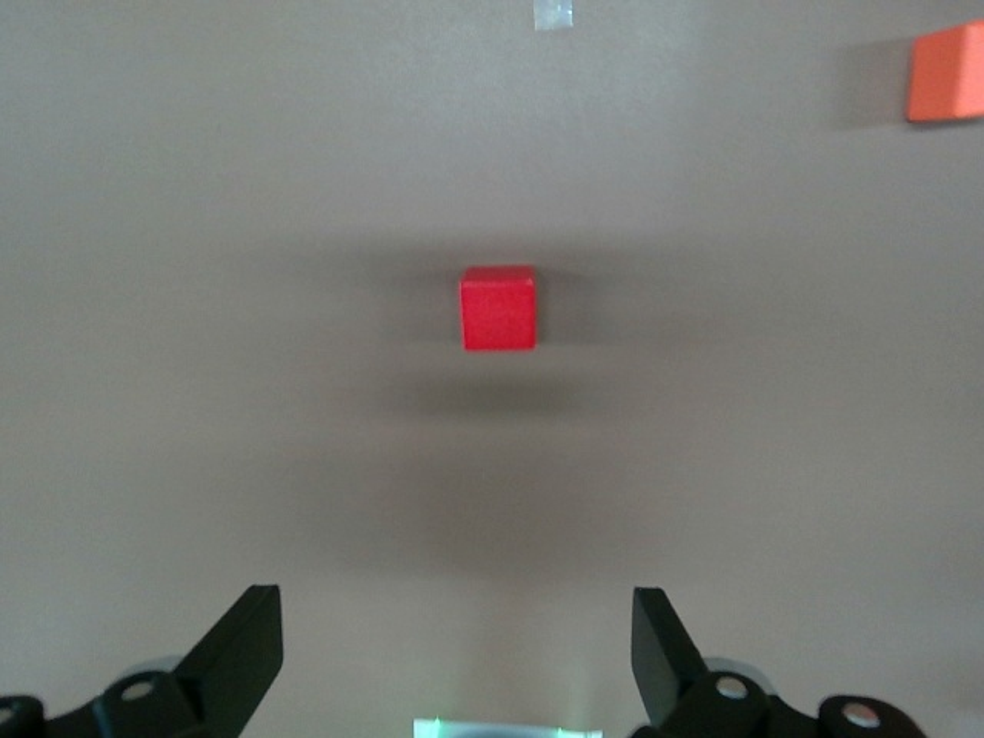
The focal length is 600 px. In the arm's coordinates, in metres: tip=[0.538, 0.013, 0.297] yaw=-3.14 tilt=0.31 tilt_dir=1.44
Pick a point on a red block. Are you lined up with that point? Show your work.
Red block: at (497, 292)
Where the gripper would land: (495, 322)
Offset right in the image ~ 0.002 m
Offset up in the image ~ 0.020 m
Image right, in the arm's axes = (cos(yaw), sin(yaw)) = (cos(-3.14), sin(-3.14)) = (-1.000, -0.002)
Image up, in the arm's axes = (-sin(yaw), cos(yaw)) = (0.002, -1.000)
Move = offset right * image right + offset up * image up = 0.002 * (-1.000, -0.002) + 0.020 * (0.002, -1.000) = (-0.002, -0.020) m
New position = tip + move = (0.538, 0.013) + (-0.002, -0.020) = (0.536, -0.007) m
Length of the move = sqrt((-0.002)**2 + (-0.020)**2) = 0.02010 m
Lined up (within 0.02 m)? 0.02010 >= 0.02, so no
